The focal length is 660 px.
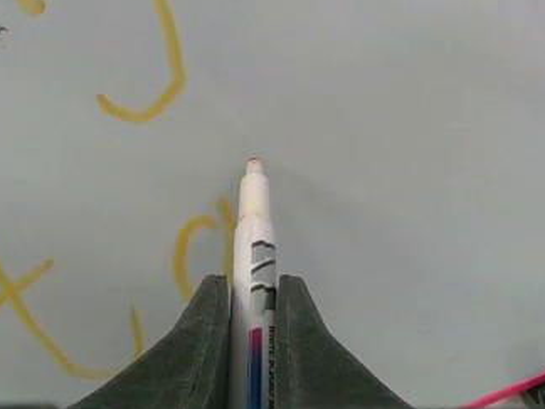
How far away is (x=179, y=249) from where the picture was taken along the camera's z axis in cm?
20.6

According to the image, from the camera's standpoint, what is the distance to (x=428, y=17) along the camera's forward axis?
7.06 inches

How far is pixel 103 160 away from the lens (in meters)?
0.18

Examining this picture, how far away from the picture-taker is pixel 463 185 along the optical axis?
0.702ft

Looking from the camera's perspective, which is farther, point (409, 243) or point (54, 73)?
point (409, 243)

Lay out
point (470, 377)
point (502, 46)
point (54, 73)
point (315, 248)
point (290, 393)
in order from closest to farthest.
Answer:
point (290, 393) < point (54, 73) < point (502, 46) < point (315, 248) < point (470, 377)

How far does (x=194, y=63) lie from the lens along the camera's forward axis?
17.4 centimetres

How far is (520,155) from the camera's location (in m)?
0.21

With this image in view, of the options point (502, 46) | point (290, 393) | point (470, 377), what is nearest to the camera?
point (290, 393)

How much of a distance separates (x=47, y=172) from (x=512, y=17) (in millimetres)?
137

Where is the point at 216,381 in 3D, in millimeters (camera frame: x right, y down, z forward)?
(-8, 26, 99)

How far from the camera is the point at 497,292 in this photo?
24.6cm

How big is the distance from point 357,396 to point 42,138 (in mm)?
126

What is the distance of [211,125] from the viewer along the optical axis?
0.18 m

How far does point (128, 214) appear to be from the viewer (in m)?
0.20

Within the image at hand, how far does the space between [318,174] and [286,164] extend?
11mm

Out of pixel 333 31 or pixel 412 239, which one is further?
pixel 412 239

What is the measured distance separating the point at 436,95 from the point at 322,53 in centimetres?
3.9

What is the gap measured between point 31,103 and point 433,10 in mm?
109

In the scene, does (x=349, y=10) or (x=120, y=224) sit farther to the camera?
(x=120, y=224)

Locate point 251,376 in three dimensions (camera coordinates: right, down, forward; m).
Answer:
(-0.004, 0.031, 0.118)

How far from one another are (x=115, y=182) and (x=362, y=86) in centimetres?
7.5

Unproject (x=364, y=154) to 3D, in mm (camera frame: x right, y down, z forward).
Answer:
(28, -15, 200)
